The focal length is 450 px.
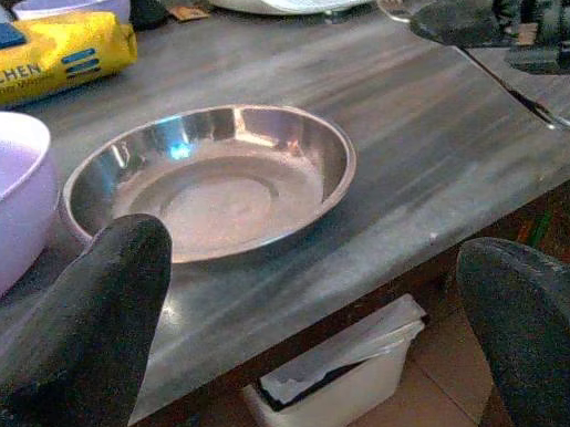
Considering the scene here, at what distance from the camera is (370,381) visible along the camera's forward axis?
0.79 m

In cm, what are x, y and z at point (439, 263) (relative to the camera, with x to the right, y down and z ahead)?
(8.1, 2.6, 23.4)

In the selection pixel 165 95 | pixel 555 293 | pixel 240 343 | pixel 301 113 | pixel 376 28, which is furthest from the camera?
pixel 376 28

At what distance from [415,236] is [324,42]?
33.7cm

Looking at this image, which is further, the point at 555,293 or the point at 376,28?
the point at 376,28

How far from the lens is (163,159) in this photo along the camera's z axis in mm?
282

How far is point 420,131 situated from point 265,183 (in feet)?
0.39

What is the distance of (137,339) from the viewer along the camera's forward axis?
82mm

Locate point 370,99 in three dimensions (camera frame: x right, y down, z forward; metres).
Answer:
(0.068, -0.092, 0.360)

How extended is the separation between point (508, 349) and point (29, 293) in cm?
20.4

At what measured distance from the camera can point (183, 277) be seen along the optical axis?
0.692 ft

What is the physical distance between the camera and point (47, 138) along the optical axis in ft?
0.69

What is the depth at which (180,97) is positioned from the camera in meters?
0.40

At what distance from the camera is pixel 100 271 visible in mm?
73

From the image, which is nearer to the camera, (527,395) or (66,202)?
(527,395)

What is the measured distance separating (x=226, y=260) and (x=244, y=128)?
129 millimetres

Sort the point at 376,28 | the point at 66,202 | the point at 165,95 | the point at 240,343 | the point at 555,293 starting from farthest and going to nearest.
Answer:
the point at 376,28
the point at 165,95
the point at 66,202
the point at 240,343
the point at 555,293

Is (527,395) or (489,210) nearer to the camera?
(527,395)

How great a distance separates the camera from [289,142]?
11.25 inches

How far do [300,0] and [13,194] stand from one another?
46.4cm

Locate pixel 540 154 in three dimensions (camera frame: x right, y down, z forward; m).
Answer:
(0.154, -0.036, 0.271)

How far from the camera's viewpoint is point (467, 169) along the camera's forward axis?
0.27m

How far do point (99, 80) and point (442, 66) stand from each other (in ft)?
1.11
